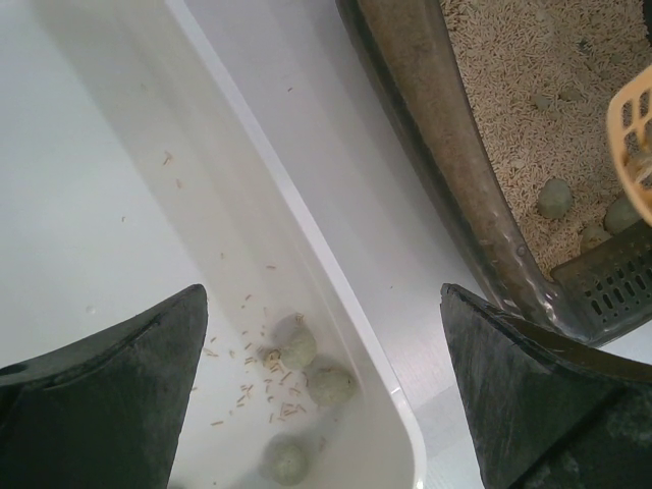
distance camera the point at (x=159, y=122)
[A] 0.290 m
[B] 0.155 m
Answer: [A]
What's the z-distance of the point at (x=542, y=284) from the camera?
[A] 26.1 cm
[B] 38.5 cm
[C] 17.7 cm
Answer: [A]
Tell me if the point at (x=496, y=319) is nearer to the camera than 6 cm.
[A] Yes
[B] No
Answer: [B]
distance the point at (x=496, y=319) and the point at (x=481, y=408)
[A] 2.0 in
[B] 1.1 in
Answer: [B]
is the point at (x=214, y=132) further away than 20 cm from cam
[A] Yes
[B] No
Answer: [A]
